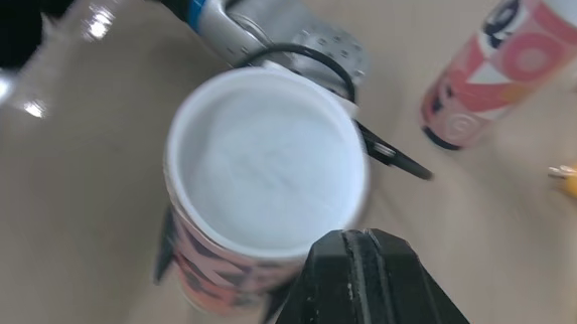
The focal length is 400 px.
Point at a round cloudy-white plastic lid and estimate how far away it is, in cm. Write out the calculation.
Pixel: (267, 164)
Edges: (187, 213), (343, 110)
Apparent span = √((343 − 187)² + (213 − 110)²) = 187 px
Physical span ≈ 6.6 cm
Depth = focal length × physical span ÷ apparent span = 400 × 6.6 ÷ 187 = 14.1 cm
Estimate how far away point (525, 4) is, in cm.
24.9
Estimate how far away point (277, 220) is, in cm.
13.5
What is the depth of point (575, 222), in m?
0.37
